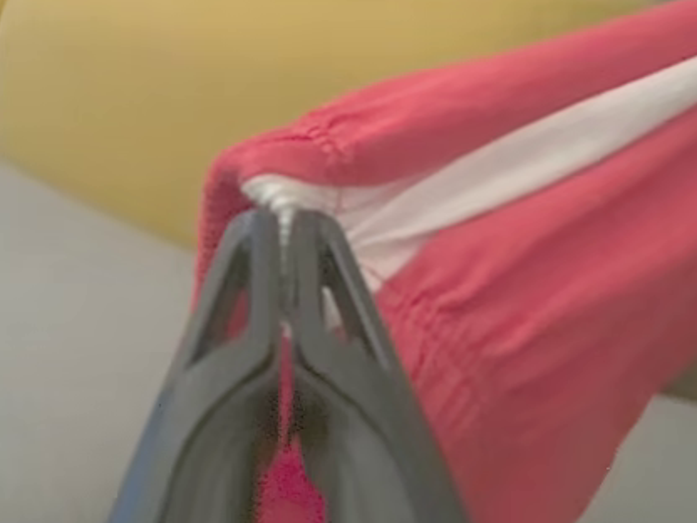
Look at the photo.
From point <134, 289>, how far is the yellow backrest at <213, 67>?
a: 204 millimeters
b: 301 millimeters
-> b: 301 millimeters
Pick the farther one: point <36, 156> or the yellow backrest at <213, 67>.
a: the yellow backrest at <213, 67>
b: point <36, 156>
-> b: point <36, 156>
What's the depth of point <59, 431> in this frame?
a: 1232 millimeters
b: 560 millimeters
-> b: 560 millimeters
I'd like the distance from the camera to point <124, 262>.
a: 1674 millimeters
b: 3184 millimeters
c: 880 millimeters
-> c: 880 millimeters
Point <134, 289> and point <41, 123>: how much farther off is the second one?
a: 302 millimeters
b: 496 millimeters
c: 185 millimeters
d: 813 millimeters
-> b: 496 millimeters
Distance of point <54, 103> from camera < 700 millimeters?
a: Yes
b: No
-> b: No
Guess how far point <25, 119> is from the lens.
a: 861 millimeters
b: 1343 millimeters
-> b: 1343 millimeters
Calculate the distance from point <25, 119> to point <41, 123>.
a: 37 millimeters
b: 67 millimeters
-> b: 67 millimeters
